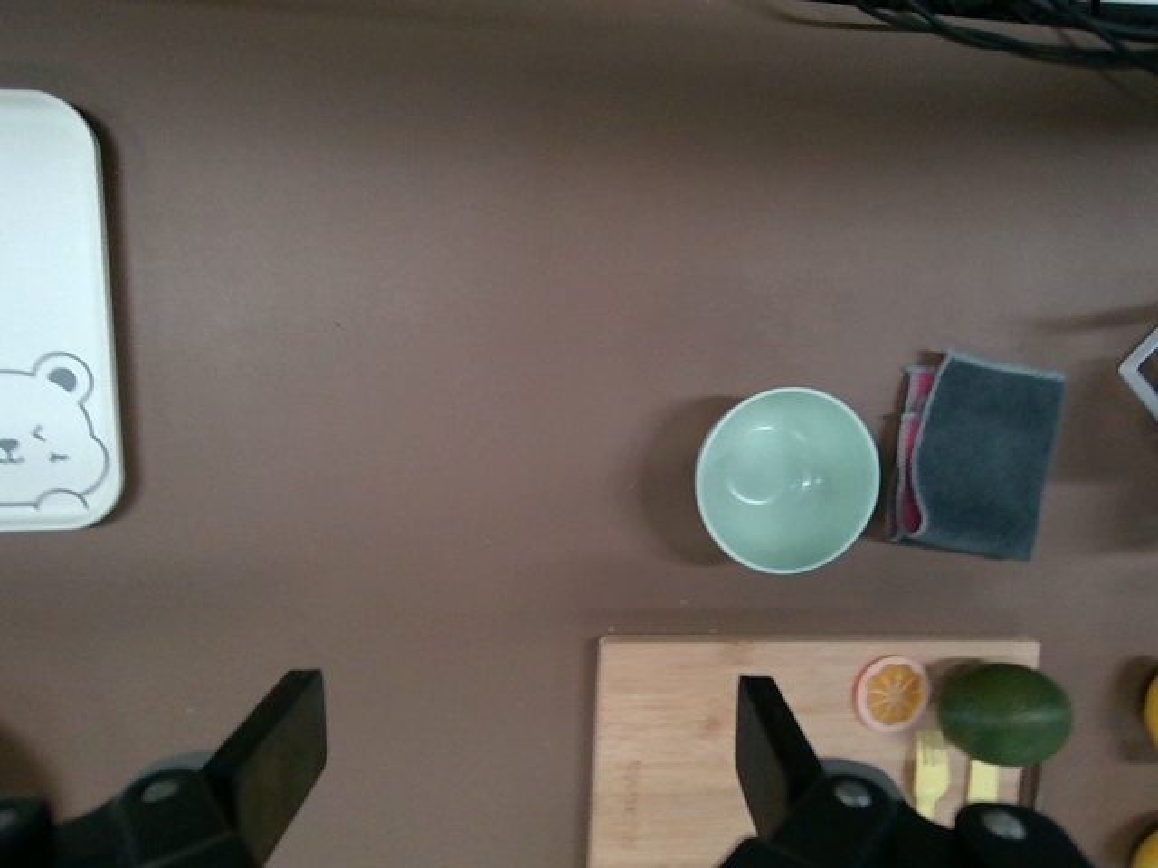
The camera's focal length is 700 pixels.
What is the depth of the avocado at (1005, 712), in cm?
45.0
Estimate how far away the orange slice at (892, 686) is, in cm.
52.5
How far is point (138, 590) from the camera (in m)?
0.464
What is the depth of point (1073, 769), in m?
0.545
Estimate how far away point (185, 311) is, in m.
0.450
